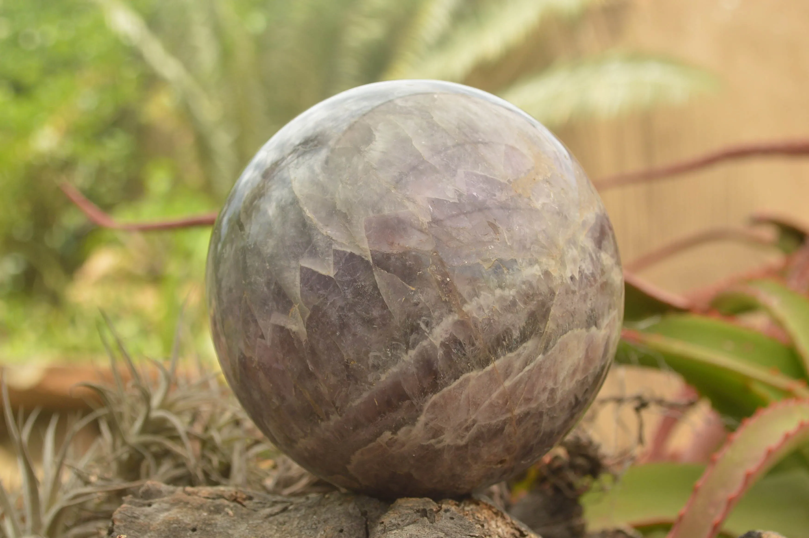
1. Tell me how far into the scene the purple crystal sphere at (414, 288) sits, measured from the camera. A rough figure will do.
27 centimeters
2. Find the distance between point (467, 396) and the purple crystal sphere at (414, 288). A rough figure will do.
3 centimeters
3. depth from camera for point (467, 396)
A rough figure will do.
27 centimeters
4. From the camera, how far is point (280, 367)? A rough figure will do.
28 centimeters
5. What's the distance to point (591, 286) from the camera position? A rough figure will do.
28 centimeters
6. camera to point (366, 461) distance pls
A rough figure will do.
28 centimeters
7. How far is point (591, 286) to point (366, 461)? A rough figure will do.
8 centimeters
